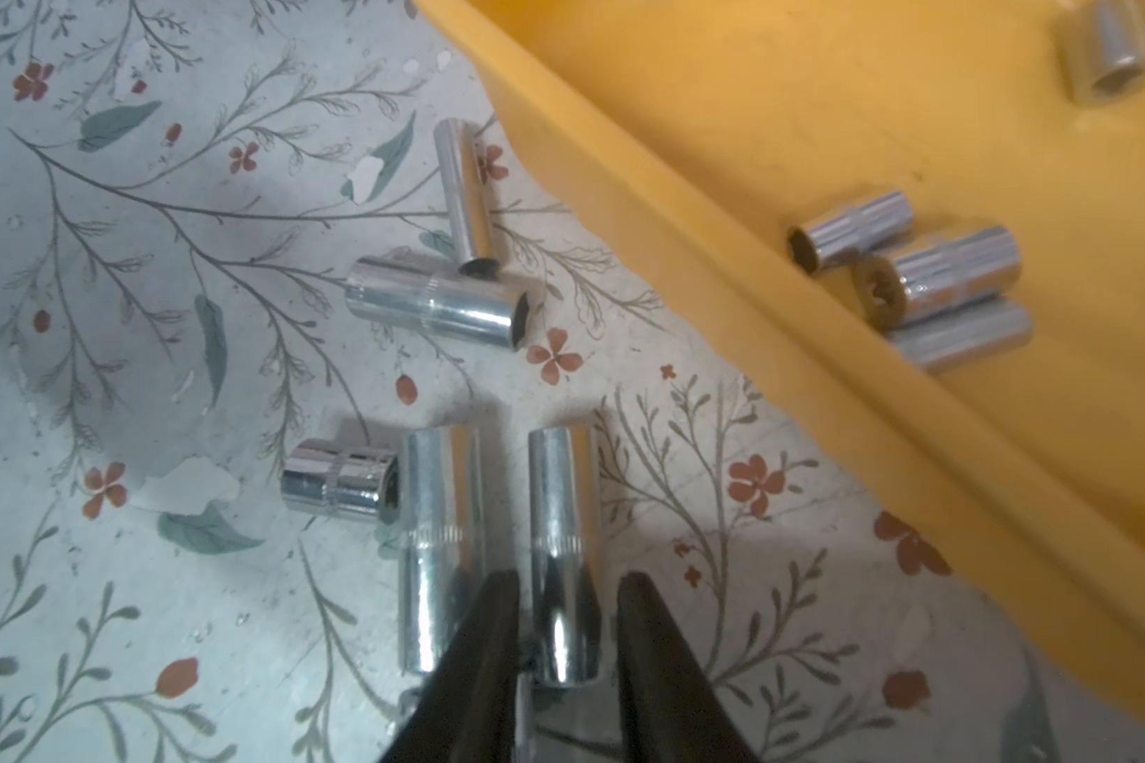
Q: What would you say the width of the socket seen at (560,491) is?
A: 1.5 cm
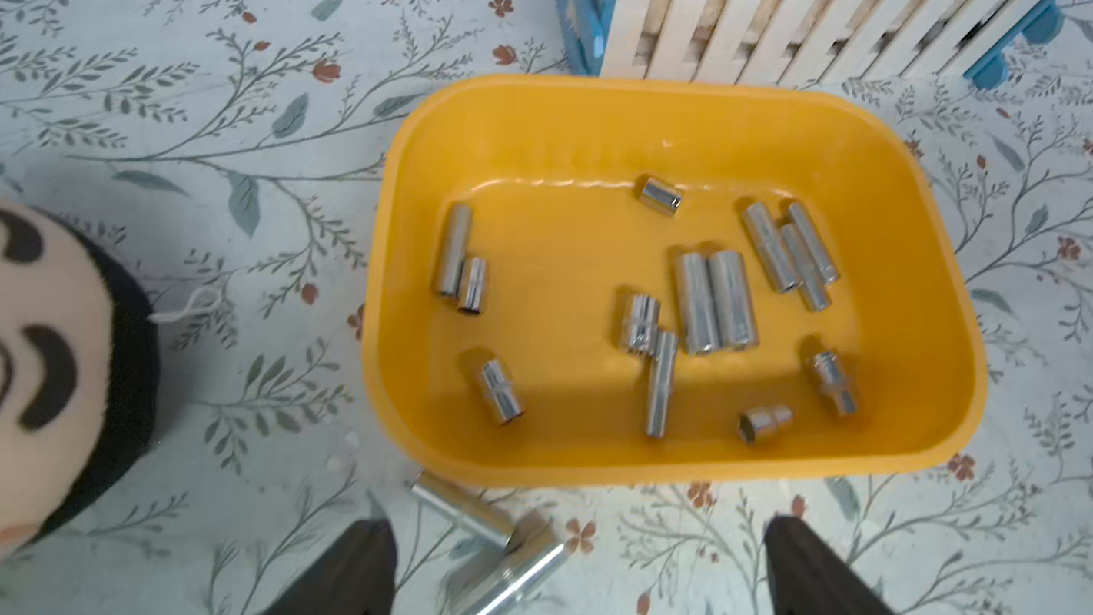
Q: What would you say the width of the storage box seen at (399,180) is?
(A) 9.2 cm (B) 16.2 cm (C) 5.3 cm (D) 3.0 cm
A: (B) 16.2 cm
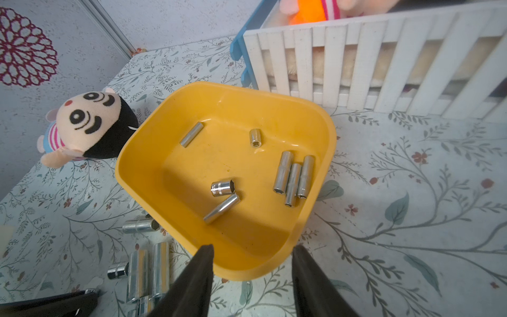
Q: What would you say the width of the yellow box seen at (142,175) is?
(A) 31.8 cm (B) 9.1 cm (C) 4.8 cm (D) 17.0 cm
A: (D) 17.0 cm
